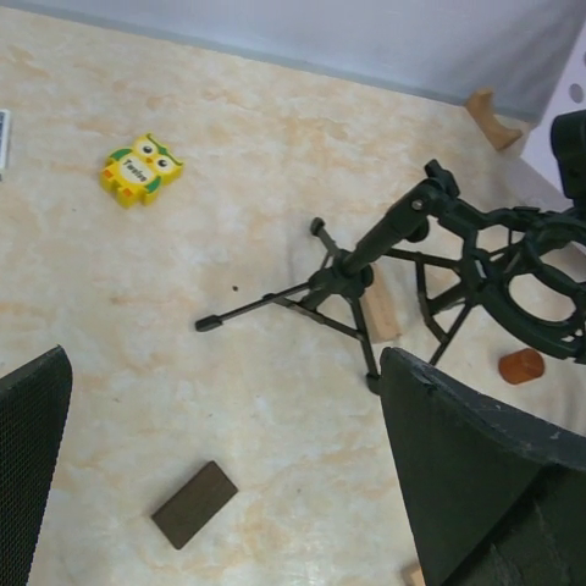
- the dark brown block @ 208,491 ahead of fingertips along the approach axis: 5.7 centimetres.
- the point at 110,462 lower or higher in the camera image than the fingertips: Lower.
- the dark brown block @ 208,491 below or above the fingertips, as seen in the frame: Below.
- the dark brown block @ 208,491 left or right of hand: Left.
